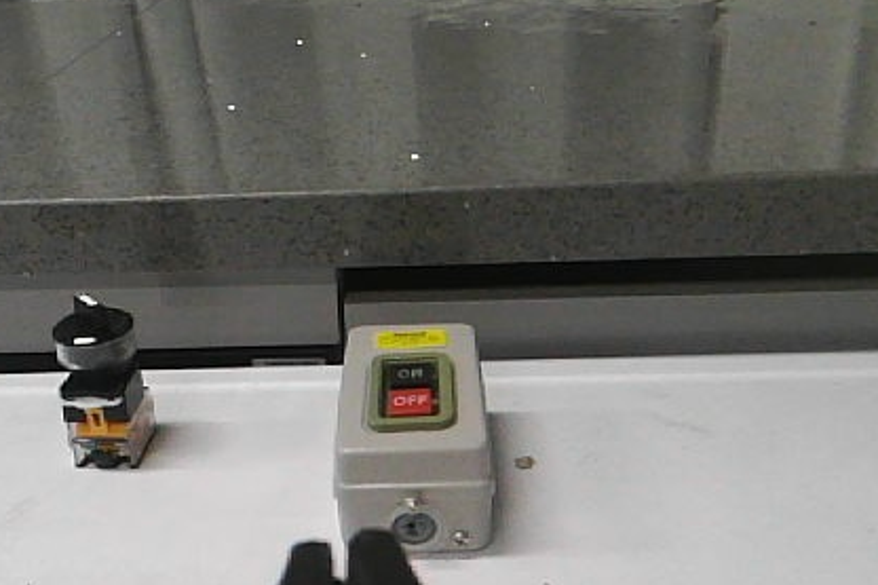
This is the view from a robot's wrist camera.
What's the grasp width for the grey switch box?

5.6 centimeters

